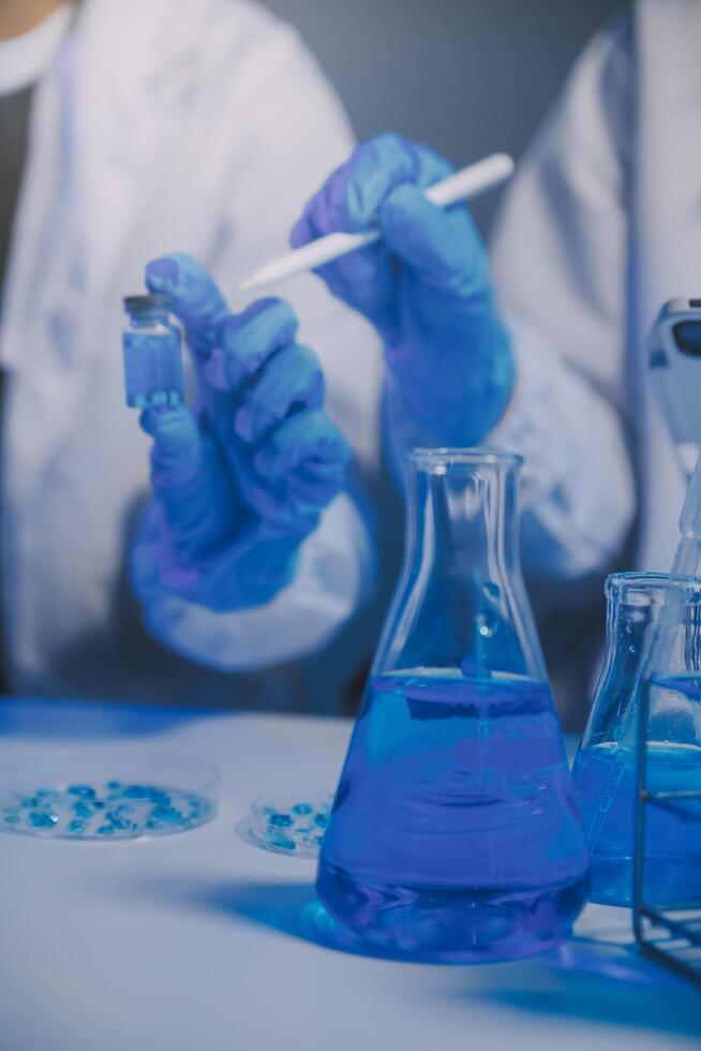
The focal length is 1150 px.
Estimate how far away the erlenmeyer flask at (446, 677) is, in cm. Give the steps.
Endpoints: (452, 451), (452, 961)
Real size ~ 21.6 cm
Size in pixels = 961 - 451 = 510 px
Distance from the camera = focal length * real size / size in pixels = 1150 * 21.6 / 510 = 48.7 cm
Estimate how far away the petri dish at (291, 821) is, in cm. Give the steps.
Endpoints: (239, 824), (327, 823)
Real size ~ 5.3 cm
Size in pixels = sqrt((327 - 239)**2 + (824 - 823)**2) = 88 px
Distance from the camera = focal length * real size / size in pixels = 1150 * 5.3 / 88 = 69.3 cm
